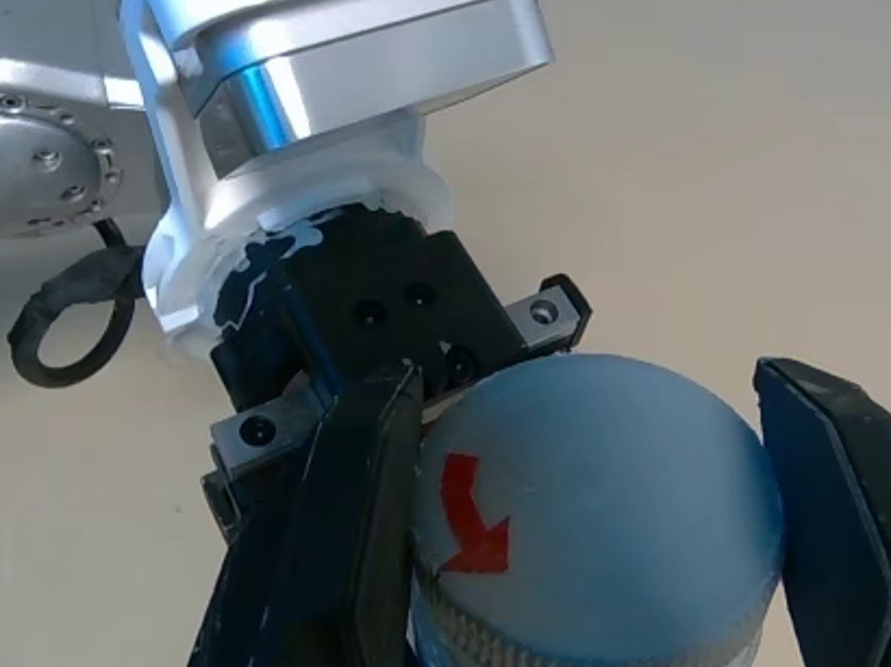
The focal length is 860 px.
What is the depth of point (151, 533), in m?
0.30
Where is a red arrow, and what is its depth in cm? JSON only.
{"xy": [483, 548], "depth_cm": 10.7}
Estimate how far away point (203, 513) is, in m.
0.31
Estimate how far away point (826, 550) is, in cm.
9.9
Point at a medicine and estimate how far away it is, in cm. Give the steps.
Position in the image: (600, 500)
Edges: (417, 546), (782, 554)
Size in the image = sqrt((782 - 417)^2 + (554 - 546)^2) = 365 px
Actual size: about 4.6 cm
Distance = focal length * actual size / size in the image = 860 * 4.6 / 365 = 10.8 cm
